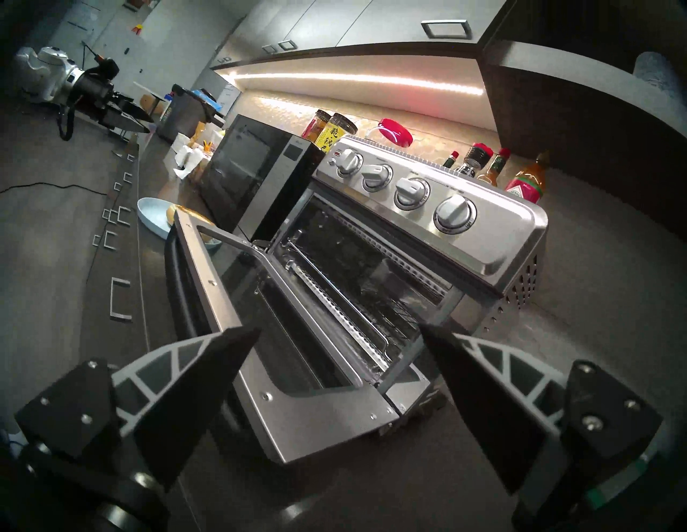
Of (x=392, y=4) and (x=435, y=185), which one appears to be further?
(x=392, y=4)

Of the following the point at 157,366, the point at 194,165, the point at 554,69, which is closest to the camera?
the point at 157,366

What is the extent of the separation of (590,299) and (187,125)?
6.483 ft

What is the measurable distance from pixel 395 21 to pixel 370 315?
0.701 metres

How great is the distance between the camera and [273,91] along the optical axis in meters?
1.728

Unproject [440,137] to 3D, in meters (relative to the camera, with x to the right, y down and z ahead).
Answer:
(0.321, -0.392, 0.796)

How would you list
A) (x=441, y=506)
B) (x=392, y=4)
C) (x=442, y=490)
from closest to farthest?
(x=441, y=506) < (x=442, y=490) < (x=392, y=4)

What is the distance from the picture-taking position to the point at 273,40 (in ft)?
3.457

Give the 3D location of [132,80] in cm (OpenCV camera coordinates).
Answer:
(-356.2, -307.8, 359.9)

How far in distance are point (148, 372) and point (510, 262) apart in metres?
0.310

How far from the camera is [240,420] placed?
18.7 centimetres

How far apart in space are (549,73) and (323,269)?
1.676 ft

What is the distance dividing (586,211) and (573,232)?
60mm

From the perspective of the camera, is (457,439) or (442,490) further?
(457,439)

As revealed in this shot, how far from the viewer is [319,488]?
0.215 m

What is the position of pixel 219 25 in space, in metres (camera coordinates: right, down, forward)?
(-2.102, -4.112, 3.777)

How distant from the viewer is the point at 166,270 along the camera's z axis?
0.351m

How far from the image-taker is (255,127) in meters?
0.709

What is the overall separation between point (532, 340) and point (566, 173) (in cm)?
40.8

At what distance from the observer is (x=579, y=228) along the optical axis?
1.664 ft

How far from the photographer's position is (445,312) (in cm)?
29.9

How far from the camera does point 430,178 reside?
1.138 feet

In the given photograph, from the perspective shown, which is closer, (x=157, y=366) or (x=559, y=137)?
(x=157, y=366)
